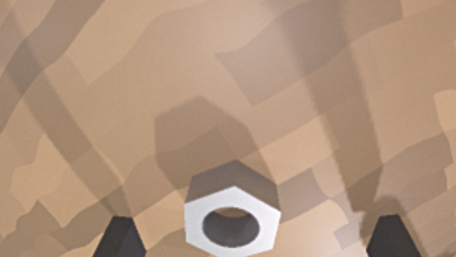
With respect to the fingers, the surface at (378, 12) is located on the right.
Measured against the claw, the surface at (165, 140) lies left.
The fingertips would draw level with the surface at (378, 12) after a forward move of 1cm.
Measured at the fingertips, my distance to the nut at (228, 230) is 1cm.
